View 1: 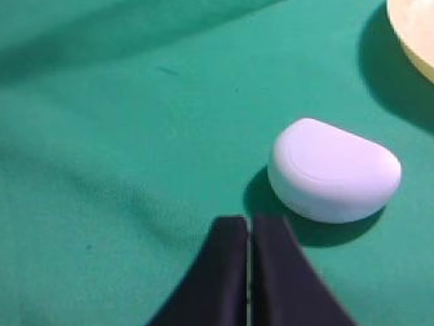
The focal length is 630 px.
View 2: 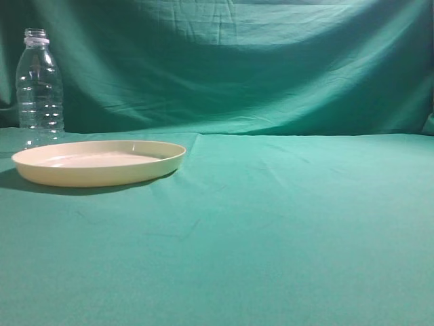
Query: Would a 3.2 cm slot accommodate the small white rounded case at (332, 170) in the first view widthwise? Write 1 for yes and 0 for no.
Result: 0
